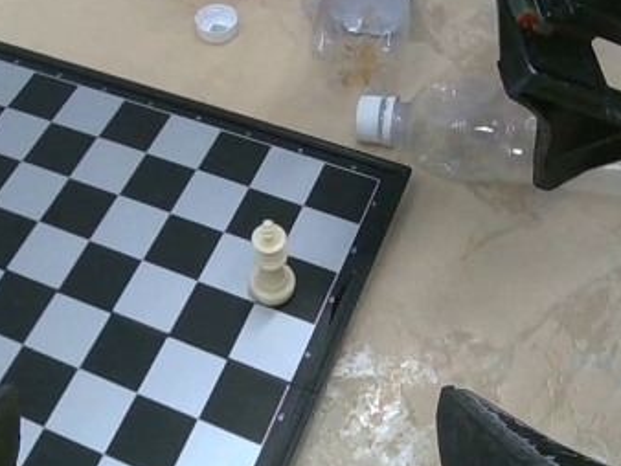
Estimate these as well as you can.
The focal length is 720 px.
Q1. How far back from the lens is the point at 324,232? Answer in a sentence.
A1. In this image, the depth of the point at 324,232 is roughly 42.1 cm.

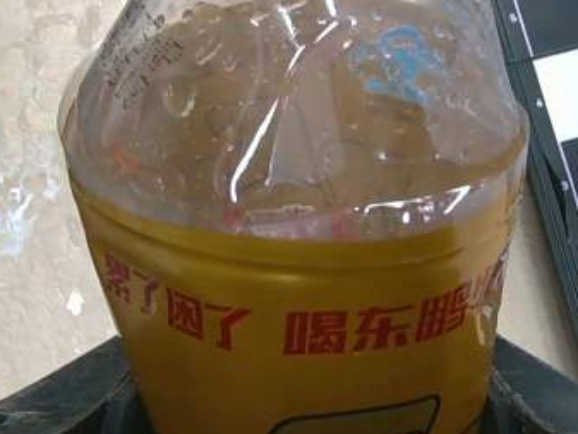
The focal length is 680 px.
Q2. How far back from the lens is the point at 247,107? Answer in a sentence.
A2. In this image, the depth of the point at 247,107 is roughly 6.6 cm.

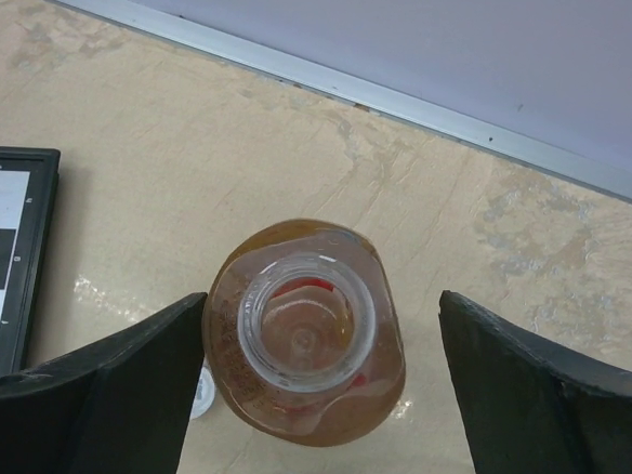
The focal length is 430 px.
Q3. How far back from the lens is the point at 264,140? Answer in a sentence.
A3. In this image, the depth of the point at 264,140 is roughly 29.6 cm.

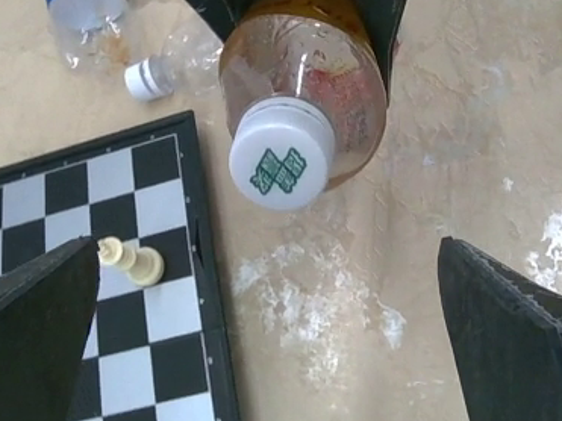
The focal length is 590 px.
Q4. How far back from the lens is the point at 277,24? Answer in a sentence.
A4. In this image, the depth of the point at 277,24 is roughly 19.0 cm.

